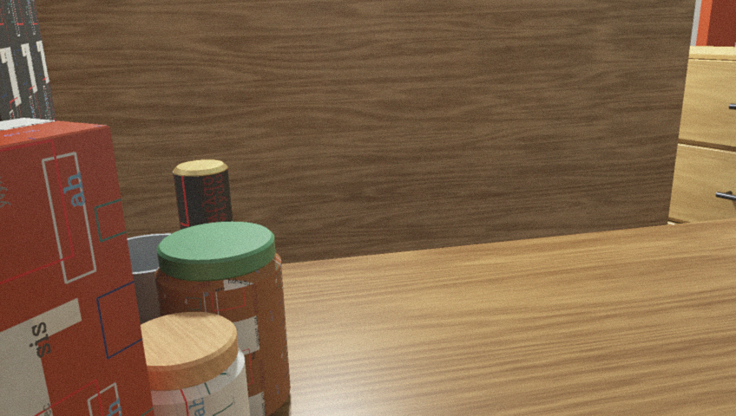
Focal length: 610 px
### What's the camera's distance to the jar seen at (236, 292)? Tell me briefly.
Depth: 39.0cm.

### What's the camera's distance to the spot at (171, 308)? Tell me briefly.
Depth: 39.6cm.

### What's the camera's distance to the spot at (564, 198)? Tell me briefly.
Depth: 109.4cm.

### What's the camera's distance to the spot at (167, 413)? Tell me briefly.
Depth: 31.7cm.

